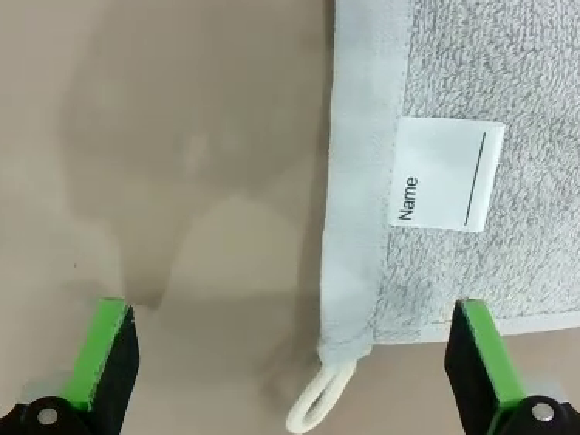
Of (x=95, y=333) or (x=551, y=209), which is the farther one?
(x=551, y=209)

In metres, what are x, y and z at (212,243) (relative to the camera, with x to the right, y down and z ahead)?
(-0.020, 0.007, 0.147)

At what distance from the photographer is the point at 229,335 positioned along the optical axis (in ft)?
0.535

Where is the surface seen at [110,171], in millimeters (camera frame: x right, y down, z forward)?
(-45, -11, 134)

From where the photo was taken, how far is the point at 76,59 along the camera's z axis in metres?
0.120

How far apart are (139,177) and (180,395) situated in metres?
0.079

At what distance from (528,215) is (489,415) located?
0.068m

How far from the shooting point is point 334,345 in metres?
0.167

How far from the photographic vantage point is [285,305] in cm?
15.9

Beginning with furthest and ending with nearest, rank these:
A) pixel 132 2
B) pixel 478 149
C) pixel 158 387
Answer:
pixel 158 387 → pixel 478 149 → pixel 132 2

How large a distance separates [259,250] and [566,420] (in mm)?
88

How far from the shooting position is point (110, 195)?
0.138m

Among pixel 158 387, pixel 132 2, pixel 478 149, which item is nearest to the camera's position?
pixel 132 2

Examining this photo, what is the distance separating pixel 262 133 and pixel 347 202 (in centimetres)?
2.9

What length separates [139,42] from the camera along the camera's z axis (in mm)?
119

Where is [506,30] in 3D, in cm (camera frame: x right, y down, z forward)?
(5.3, -4.4, 12.4)

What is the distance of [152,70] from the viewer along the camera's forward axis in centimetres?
12.3

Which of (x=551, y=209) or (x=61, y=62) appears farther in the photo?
(x=551, y=209)

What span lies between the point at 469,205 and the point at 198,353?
0.090m

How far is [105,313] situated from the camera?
0.123 metres

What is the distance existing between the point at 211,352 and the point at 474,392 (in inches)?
3.21

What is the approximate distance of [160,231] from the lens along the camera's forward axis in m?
0.144
